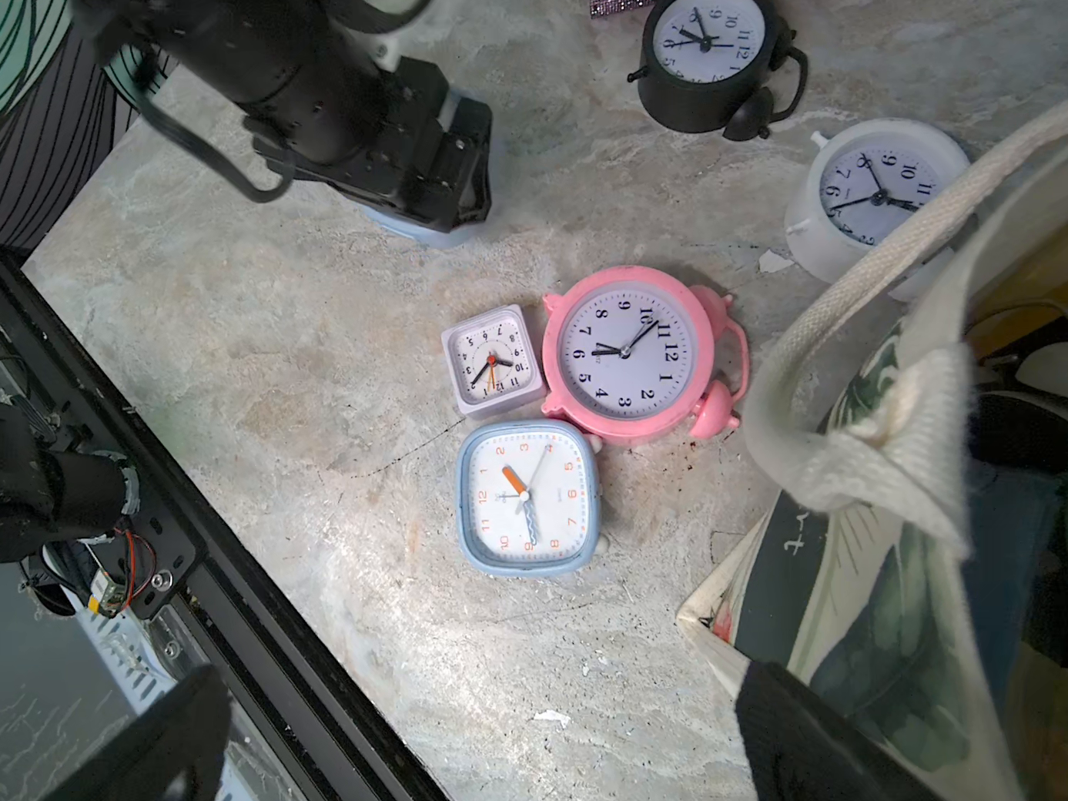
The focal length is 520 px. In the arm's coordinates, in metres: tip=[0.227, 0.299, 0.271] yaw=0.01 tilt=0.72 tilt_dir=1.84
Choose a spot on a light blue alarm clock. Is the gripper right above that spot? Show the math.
Light blue alarm clock: pixel (526, 465)
Spot straight below the gripper: (561, 577)
Error right in the picture ≈ -0.021 m
Error up in the picture ≈ 0.064 m
Picture right, in the arm's axes = (cos(yaw), sin(yaw)) = (cos(0.01), sin(0.01)) = (1.000, 0.010)
Picture up, in the arm's axes = (-sin(yaw), cos(yaw)) = (-0.010, 1.000)
Move = error right × picture right + error up × picture up = -0.021 × (1.000, 0.010) + 0.064 × (-0.010, 1.000) = (-0.022, 0.064) m
Goal = tip + move = (0.227, 0.299) + (-0.022, 0.064) = (0.205, 0.363) m
Length of the move = √((-0.022)² + 0.064²) = 0.068 m
Lined up (within 0.02 m)? 0.068 ≥ 0.02, so no
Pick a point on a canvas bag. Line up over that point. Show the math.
Canvas bag: pixel (885, 462)
Spot straight below the gripper: (561, 577)
Error right in the picture ≈ 0.079 m
Error up in the picture ≈ 0.040 m
Picture right, in the arm's axes = (cos(yaw), sin(yaw)) = (cos(0.01), sin(0.01)) = (1.000, 0.010)
Picture up, in the arm's axes = (-sin(yaw), cos(yaw)) = (-0.010, 1.000)
Move = error right × picture right + error up × picture up = 0.079 × (1.000, 0.010) + 0.040 × (-0.010, 1.000) = (0.079, 0.041) m
Goal = tip + move = (0.227, 0.299) + (0.079, 0.041) = (0.306, 0.340) m
Length of the move = √(0.079² + 0.041²) = 0.089 m
Lined up before moving (within 0.02 m)? 0.089 ≥ 0.02, so no
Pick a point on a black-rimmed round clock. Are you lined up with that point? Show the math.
Black-rimmed round clock: pixel (716, 38)
Spot straight below the gripper: (561, 577)
Error right in the picture ≈ 0.115 m
Error up in the picture ≈ 0.333 m
Picture right, in the arm's axes = (cos(yaw), sin(yaw)) = (cos(0.01), sin(0.01)) = (1.000, 0.010)
Picture up, in the arm's axes = (-sin(yaw), cos(yaw)) = (-0.010, 1.000)
Move = error right × picture right + error up × picture up = 0.115 × (1.000, 0.010) + 0.333 × (-0.010, 1.000) = (0.112, 0.334) m
Goal = tip + move = (0.227, 0.299) + (0.112, 0.334) = (0.339, 0.633) m
Length of the move = √(0.112² + 0.334²) = 0.352 m
Lined up (within 0.02 m)? 0.352 ≥ 0.02, so no
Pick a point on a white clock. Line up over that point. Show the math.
White clock: pixel (880, 169)
Spot straight below the gripper: (561, 577)
Error right in the picture ≈ 0.200 m
Error up in the picture ≈ 0.229 m
Picture right, in the arm's axes = (cos(yaw), sin(yaw)) = (cos(0.01), sin(0.01)) = (1.000, 0.010)
Picture up, in the arm's axes = (-sin(yaw), cos(yaw)) = (-0.010, 1.000)
Move = error right × picture right + error up × picture up = 0.200 × (1.000, 0.010) + 0.229 × (-0.010, 1.000) = (0.198, 0.231) m
Goal = tip + move = (0.227, 0.299) + (0.198, 0.231) = (0.425, 0.530) m
Length of the move = √(0.198² + 0.231²) = 0.304 m
Lined up before moving (within 0.02 m)? 0.304 ≥ 0.02, so no
